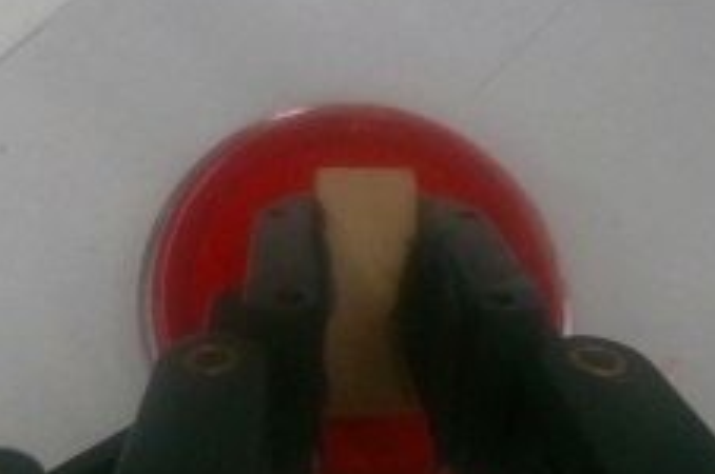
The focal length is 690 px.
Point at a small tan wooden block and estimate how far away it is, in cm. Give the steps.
Position in the image: (368, 273)
Opposite edges: (365, 168), (368, 418)
Apparent size = √((368 - 365)² + (418 - 168)²) = 250 px
Real size ≈ 3.6 cm
Distance = focal length × real size / apparent size = 690 × 3.6 / 250 = 9.9 cm
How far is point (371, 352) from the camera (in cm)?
9.6
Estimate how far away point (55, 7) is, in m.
0.156
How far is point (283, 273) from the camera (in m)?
0.084
